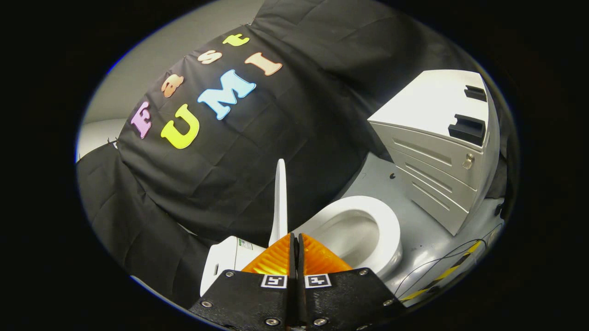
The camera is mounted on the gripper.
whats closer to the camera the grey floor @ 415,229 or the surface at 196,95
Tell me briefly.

the grey floor @ 415,229

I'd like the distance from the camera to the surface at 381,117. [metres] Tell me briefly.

About 0.38 metres.

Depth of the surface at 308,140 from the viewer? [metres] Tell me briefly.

Maybe 1.02 metres.

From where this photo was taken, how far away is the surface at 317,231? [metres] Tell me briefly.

0.46 metres or so.

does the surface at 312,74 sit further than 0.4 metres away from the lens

yes

